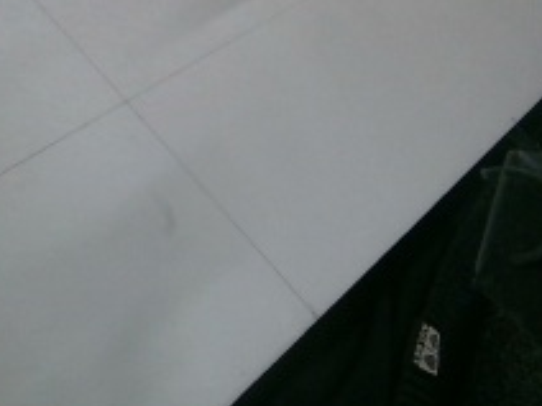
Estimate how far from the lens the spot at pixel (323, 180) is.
8.9 in from the camera.

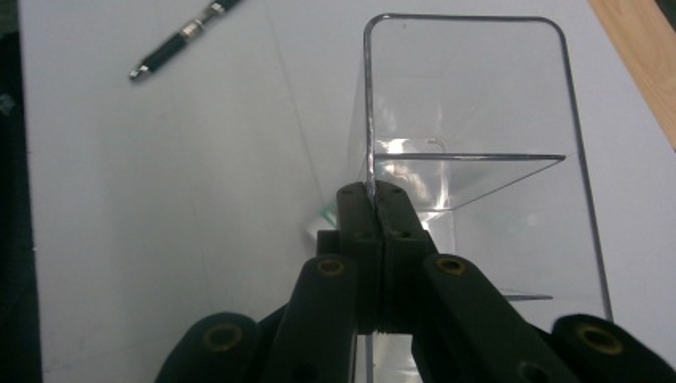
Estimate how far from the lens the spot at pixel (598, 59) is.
12.2 in from the camera.

